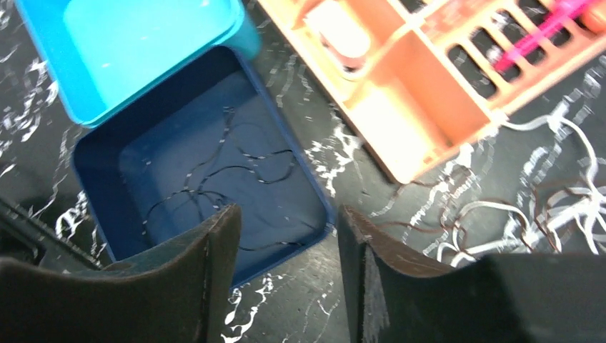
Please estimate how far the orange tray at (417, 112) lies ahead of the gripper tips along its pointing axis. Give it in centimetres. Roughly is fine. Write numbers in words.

Fourteen centimetres.

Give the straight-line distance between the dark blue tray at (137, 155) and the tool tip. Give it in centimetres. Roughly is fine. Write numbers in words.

Twenty-five centimetres.

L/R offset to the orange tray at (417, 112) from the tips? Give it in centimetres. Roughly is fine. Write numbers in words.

Right: eleven centimetres.

